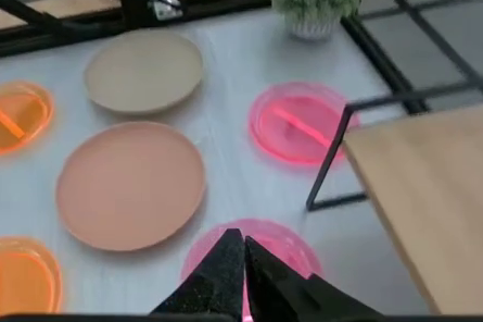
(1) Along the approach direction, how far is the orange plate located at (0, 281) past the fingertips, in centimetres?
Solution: 24.6 centimetres
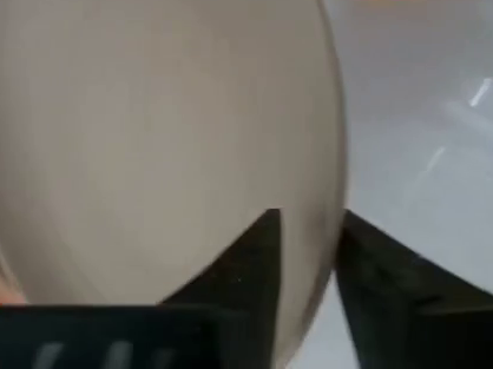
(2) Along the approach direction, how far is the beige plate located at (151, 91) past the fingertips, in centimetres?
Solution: 4.8 centimetres
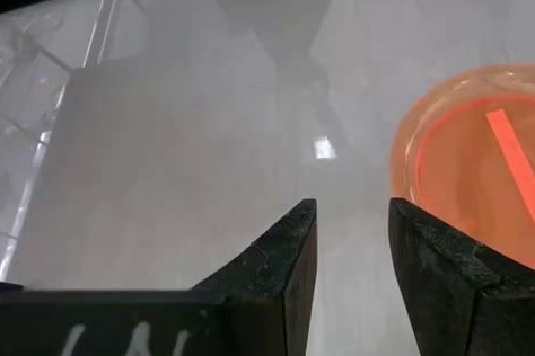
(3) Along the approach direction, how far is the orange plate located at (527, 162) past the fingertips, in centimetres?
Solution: 12.7 centimetres
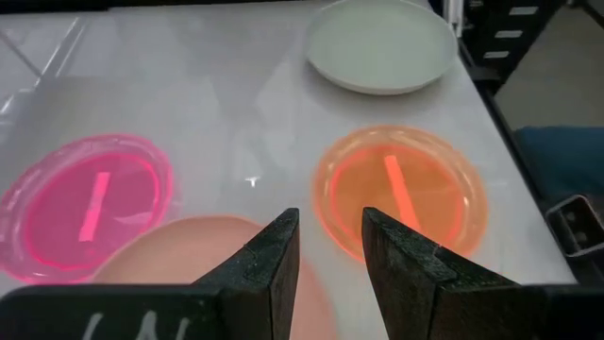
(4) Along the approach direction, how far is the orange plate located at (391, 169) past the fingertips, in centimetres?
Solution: 19.4 centimetres
